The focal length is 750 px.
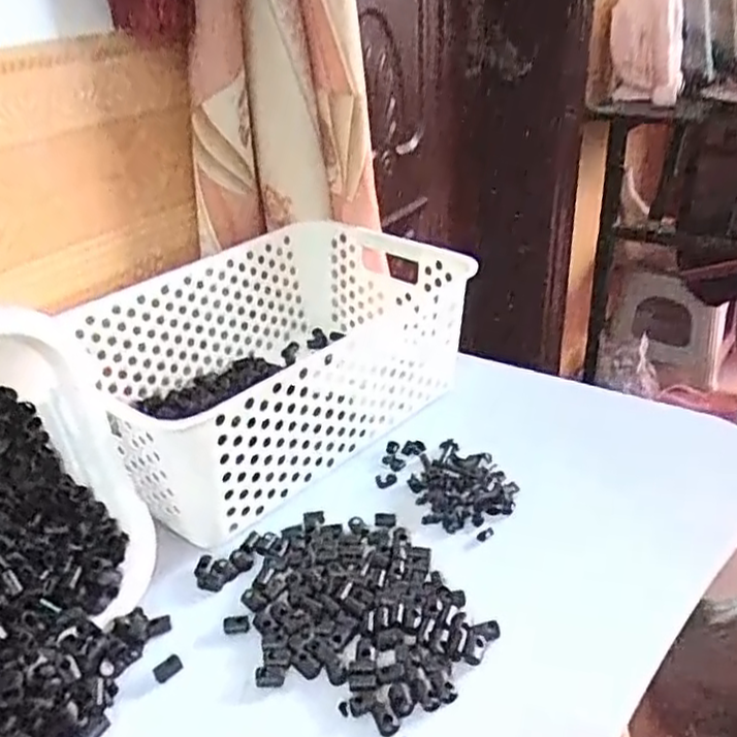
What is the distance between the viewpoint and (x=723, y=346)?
5.795 feet

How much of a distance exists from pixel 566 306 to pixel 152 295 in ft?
4.51

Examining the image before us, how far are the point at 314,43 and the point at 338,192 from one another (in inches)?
5.09

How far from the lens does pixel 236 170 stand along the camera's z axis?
2.144 feet

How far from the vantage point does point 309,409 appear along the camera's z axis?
50.4 centimetres

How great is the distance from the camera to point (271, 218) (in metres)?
0.71

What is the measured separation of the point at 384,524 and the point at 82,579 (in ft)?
0.62

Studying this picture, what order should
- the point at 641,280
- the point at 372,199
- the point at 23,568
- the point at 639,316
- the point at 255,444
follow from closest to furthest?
the point at 23,568
the point at 255,444
the point at 372,199
the point at 641,280
the point at 639,316

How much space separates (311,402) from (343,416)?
0.133 ft

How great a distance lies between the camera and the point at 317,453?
530mm

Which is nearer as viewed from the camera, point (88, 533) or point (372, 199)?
point (88, 533)

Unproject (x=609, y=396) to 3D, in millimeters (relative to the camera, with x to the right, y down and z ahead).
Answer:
(198, 23, 615)

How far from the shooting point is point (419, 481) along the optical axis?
53.6cm

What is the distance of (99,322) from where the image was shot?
57.5 cm

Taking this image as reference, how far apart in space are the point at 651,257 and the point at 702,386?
385 millimetres

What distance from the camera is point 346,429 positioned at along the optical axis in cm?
54.3

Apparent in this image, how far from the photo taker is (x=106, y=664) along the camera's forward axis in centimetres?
40.6

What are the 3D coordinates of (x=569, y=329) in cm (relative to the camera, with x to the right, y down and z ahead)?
(51.9, -10.0, 193.1)

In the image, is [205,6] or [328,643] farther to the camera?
[205,6]

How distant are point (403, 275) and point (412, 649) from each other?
1.103 feet

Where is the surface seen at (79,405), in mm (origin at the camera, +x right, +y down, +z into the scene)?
(-163, 21, 421)

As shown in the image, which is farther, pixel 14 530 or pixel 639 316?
pixel 639 316

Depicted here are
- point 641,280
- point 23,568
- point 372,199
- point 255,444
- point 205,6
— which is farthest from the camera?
point 641,280
